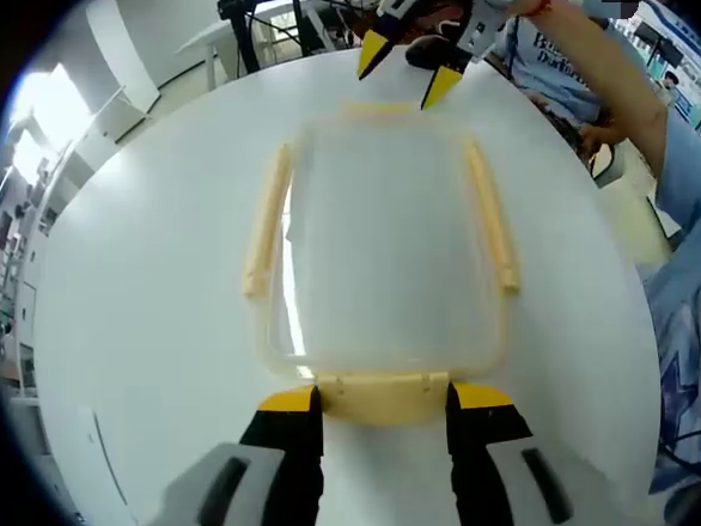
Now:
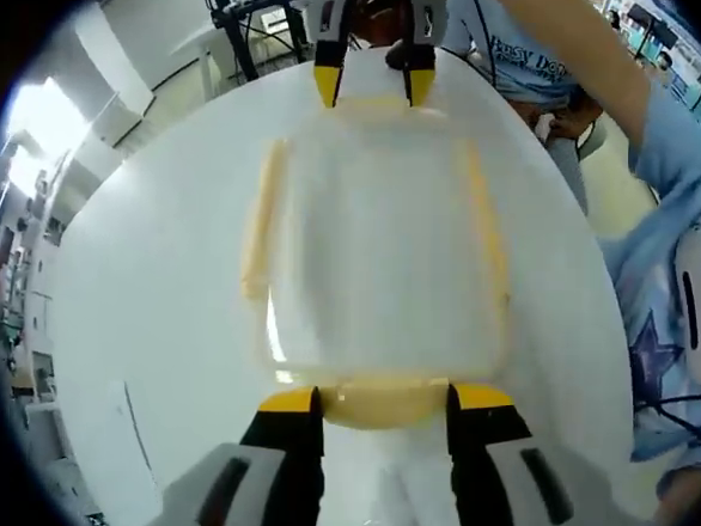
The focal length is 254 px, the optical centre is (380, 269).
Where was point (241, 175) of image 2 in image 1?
[228, 179]
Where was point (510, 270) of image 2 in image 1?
[566, 325]
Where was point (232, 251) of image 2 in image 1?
[209, 280]
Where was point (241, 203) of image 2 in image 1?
[224, 217]
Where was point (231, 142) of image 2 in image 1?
[223, 140]
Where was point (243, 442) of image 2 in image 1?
on the gripper
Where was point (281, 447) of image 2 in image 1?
on the gripper
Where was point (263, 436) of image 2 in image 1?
on the gripper
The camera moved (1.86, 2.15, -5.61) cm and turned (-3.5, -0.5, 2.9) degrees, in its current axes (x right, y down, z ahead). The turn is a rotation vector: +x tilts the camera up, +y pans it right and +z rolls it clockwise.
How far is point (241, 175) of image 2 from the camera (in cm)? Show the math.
Same point in image 1: (228, 179)
Lens distortion: too large to triangulate
Estimated depth ≈ 23.2 cm
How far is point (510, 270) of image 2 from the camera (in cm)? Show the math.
Same point in image 1: (566, 325)
Lens distortion: too large to triangulate
Estimated depth ≈ 18.6 cm
